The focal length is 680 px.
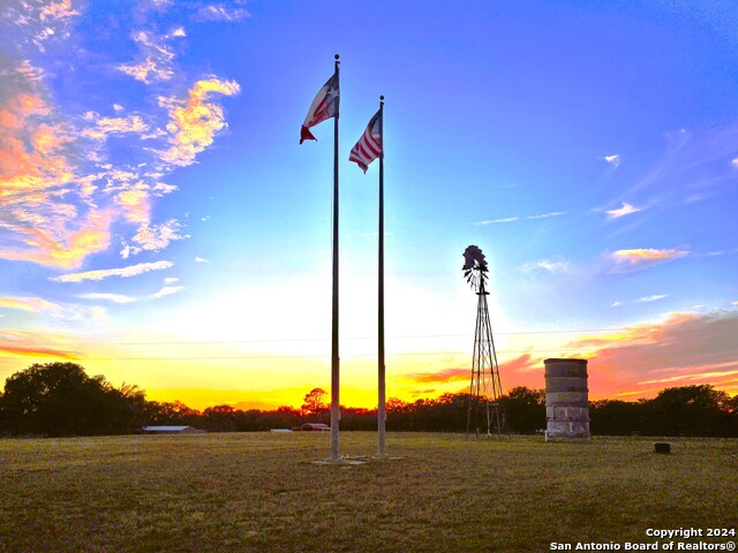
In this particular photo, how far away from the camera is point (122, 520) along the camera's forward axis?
13406 millimetres

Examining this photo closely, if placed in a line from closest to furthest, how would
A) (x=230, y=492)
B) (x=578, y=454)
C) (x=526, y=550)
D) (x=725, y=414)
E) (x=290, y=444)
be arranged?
(x=526, y=550)
(x=230, y=492)
(x=578, y=454)
(x=290, y=444)
(x=725, y=414)

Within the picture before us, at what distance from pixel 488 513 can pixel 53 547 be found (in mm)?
7962

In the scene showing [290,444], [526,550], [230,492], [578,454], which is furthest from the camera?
[290,444]

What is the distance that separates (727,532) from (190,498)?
11.3 metres

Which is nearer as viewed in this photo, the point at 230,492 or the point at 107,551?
the point at 107,551

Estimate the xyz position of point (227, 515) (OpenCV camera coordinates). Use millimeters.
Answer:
(-2883, 4884, 13891)

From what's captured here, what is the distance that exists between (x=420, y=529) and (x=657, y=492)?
6992 millimetres

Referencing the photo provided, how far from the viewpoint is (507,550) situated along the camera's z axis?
10828mm

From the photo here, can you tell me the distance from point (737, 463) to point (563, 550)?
18.5 meters

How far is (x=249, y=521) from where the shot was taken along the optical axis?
13.3 m

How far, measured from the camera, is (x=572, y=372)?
4888 cm

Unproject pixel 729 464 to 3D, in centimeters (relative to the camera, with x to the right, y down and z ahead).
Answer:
(1331, 696, 2514)

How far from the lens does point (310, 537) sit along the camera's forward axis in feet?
39.0

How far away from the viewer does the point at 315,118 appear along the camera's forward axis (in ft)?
84.7

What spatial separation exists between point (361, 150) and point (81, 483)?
1558cm

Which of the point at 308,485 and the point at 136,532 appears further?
the point at 308,485

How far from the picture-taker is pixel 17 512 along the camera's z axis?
1421 centimetres

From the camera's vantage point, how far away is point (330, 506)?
1473cm

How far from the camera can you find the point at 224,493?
664 inches

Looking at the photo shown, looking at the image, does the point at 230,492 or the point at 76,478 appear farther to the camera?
the point at 76,478

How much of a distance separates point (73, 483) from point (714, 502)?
16198 millimetres

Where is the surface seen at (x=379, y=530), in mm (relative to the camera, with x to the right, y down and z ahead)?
(198, 4588, 12281)
